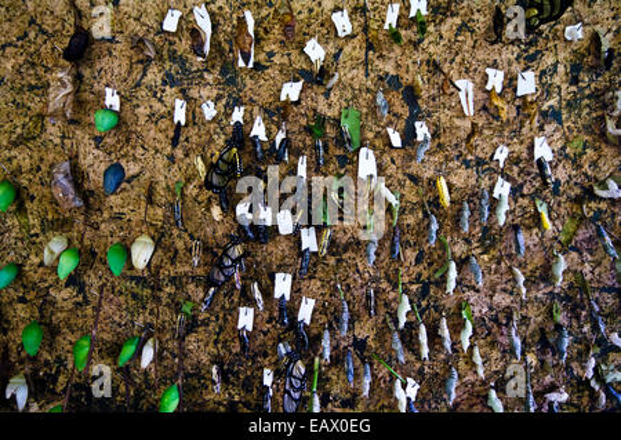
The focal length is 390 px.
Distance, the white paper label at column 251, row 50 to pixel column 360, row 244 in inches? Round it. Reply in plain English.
Around 7 inches, point to point.
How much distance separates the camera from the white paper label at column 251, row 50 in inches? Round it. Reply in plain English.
13 inches, roughly.
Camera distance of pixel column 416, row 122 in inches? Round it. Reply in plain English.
Depth: 13 inches.
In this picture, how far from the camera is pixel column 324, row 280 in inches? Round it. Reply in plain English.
About 13 inches from the camera.
